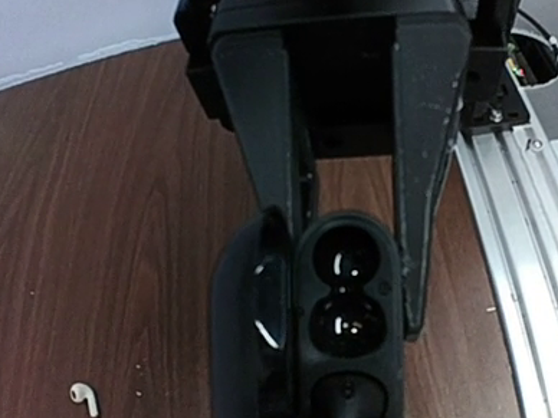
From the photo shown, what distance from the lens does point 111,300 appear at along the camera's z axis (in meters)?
0.40

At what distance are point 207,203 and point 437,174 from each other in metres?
0.34

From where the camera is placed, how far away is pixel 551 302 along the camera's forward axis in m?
0.31

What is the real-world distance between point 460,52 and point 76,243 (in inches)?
16.61

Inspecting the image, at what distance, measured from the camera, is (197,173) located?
46.1cm

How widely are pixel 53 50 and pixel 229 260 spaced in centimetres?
73.5

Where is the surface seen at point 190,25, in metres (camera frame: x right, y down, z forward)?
(-0.028, -0.056, 0.140)

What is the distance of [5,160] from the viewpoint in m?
0.56

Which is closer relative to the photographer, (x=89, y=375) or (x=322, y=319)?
(x=322, y=319)

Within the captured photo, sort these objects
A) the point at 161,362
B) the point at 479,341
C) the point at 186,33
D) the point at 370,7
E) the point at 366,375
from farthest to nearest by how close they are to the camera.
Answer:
the point at 161,362
the point at 479,341
the point at 186,33
the point at 370,7
the point at 366,375

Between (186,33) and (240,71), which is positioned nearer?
(240,71)

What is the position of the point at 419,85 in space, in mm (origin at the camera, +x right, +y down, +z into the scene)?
(34, -30, 111)

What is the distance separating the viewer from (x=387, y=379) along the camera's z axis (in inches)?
3.74

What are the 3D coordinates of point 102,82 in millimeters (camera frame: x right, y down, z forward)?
(-233, -162, 593)

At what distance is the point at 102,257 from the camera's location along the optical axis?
1.408 ft

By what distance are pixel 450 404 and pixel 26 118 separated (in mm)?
605

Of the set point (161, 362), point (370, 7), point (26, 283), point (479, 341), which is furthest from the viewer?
point (26, 283)

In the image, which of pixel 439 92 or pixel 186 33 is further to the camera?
pixel 186 33

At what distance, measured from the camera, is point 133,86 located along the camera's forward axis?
1.865 ft

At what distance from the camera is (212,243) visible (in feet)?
1.35

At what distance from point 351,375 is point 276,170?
0.161 feet

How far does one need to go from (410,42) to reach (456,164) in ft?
1.02

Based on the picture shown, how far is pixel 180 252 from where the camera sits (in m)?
0.41
